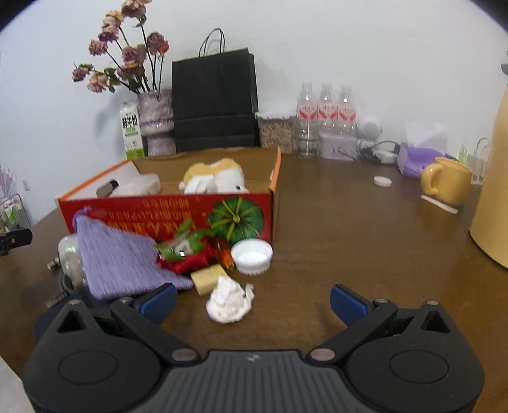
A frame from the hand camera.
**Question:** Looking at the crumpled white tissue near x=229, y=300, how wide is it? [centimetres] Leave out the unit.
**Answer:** 3.6

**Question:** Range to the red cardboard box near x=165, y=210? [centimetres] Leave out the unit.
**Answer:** 25.2

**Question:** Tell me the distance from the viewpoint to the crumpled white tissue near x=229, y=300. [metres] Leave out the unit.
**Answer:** 0.188

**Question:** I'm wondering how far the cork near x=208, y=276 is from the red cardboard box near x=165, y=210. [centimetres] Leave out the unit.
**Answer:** 9.4

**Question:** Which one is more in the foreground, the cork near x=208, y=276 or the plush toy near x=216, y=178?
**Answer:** cork

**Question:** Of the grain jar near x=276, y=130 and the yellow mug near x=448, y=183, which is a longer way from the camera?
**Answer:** grain jar

